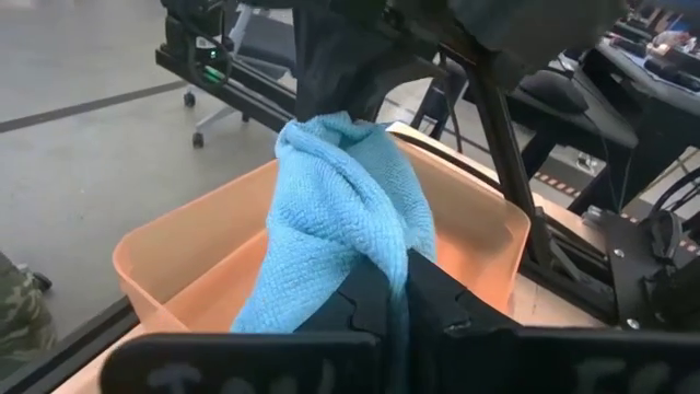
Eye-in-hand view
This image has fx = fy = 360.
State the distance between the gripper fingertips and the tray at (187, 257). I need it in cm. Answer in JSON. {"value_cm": 16.0}
